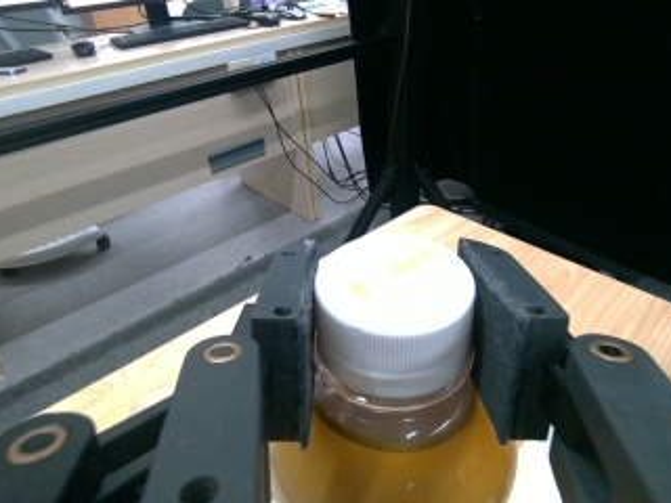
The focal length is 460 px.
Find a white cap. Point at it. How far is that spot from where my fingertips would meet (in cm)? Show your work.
Where the fingertips would meet: pixel (379, 281), depth ≈ 11.4 cm
White cap: pixel (393, 281), depth ≈ 8.5 cm
Forward = object depth - fingertip depth = 8.5 - 11.4 = -2.9 cm
Right of the fingertips ≈ 0.0 cm
Down from the fingertips ≈ -0.2 cm
Total distance = √(forward² + right² + down²) = √((-2.9)² + 0.0² + (-0.2)²) = 2.9 cm
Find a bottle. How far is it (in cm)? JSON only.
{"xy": [405, 445], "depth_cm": 7.9}
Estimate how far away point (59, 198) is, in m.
1.24
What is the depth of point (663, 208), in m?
1.15
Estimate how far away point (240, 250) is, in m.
1.72
